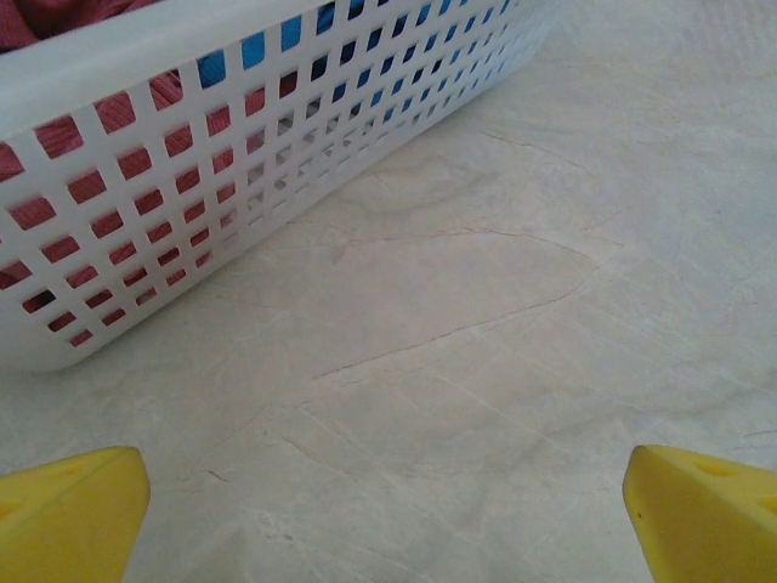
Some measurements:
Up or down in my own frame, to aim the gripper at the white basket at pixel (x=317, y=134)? Up
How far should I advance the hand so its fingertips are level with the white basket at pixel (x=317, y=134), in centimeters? 8.2 centimeters
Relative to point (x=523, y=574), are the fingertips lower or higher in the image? Higher
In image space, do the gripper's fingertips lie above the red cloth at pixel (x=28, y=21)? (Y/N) N
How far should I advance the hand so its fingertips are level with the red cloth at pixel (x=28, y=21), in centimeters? 12.1 centimeters
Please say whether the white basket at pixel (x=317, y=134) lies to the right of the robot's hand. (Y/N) N
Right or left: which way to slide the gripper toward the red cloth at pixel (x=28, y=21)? Left
